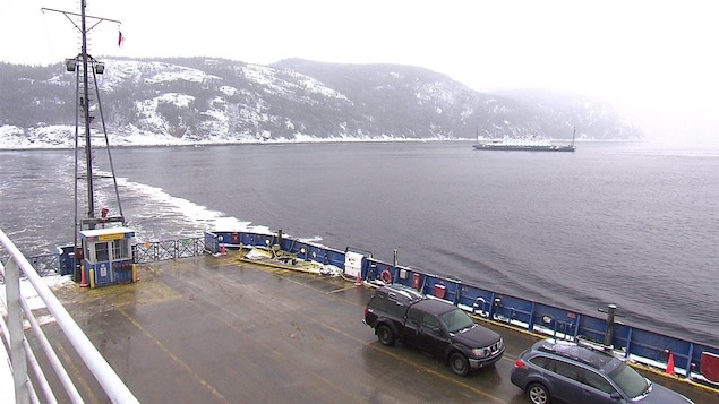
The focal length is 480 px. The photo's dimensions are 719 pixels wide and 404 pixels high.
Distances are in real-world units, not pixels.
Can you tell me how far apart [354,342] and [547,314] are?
750 cm

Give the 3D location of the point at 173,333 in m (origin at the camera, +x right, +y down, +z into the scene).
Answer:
(-6.80, 4.81, 17.69)

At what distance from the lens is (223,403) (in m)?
13.3

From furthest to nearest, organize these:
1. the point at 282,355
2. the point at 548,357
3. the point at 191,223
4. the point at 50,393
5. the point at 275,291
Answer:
1. the point at 191,223
2. the point at 275,291
3. the point at 282,355
4. the point at 548,357
5. the point at 50,393

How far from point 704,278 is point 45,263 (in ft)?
171

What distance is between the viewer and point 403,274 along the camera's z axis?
22.8 meters

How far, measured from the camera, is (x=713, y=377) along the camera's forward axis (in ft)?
48.2

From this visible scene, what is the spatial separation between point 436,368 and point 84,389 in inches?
407

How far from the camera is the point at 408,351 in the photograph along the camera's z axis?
54.9 ft

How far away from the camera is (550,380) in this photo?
1314cm

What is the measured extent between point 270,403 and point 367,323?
5.15 meters

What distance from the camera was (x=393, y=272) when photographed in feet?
76.0

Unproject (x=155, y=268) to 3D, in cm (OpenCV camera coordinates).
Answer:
(-1075, 353, 2550)

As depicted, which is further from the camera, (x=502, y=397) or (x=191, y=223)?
(x=191, y=223)

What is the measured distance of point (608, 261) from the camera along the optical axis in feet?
141

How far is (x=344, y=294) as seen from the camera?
72.9 feet

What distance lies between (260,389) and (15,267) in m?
12.6

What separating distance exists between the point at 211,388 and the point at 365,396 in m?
4.47

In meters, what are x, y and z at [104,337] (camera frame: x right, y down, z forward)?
(-9.14, 4.87, 17.33)

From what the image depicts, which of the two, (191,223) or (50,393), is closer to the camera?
(50,393)

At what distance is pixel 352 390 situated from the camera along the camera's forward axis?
1414 cm

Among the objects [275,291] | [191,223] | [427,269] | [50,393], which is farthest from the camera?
[191,223]
